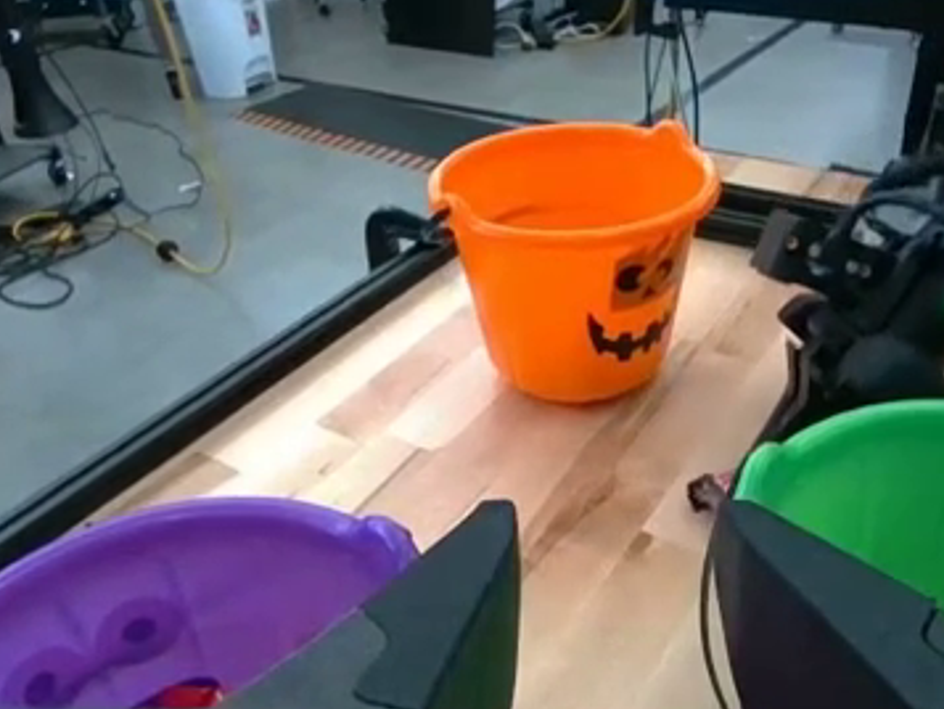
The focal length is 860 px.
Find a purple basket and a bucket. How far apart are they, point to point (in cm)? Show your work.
Purple basket: at (191, 591), depth ≈ 29.2 cm
Bucket: at (572, 202), depth ≈ 57.5 cm
Difference across the image ≈ 23.9 cm
Depth difference = 57.5 - 29.2 = 28.3 cm
Straight-line distance = √(difference across the image² + depth difference²) = √(23.9² + 28.3²) = 37.0 cm
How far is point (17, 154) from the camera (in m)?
3.103
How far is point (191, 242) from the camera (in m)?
2.738
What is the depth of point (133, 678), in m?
0.295
